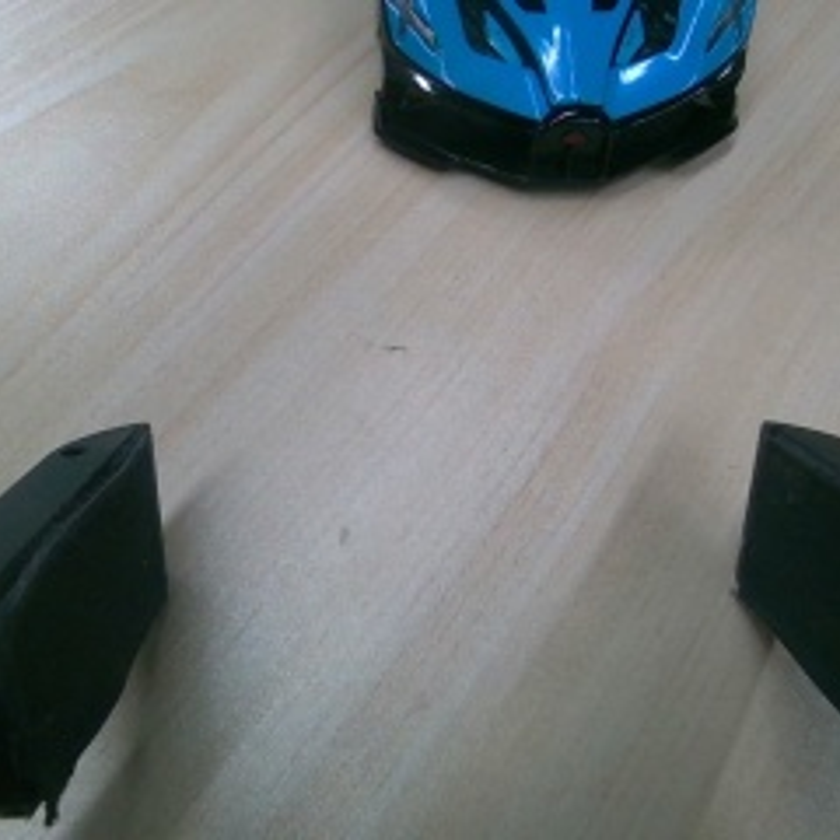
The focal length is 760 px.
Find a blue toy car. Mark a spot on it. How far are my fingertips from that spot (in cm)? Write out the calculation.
Where the fingertips would meet: pixel (443, 470), depth ~ 11.4 cm
Blue toy car: pixel (540, 92), depth ~ 12.8 cm
Forward = object depth - fingertip depth = 12.8 - 11.4 = 1.4 cm
Right of the fingertips ~ 1.8 cm
Down from the fingertips ~ -6.3 cm
Distance = sqrt(forward**2 + right**2 + down**2) = sqrt(1.4**2 + 1.8**2 + (-6.3)**2) = 6.7 cm
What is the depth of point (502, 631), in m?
0.102
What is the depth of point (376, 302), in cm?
12.8
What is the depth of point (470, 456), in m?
0.114
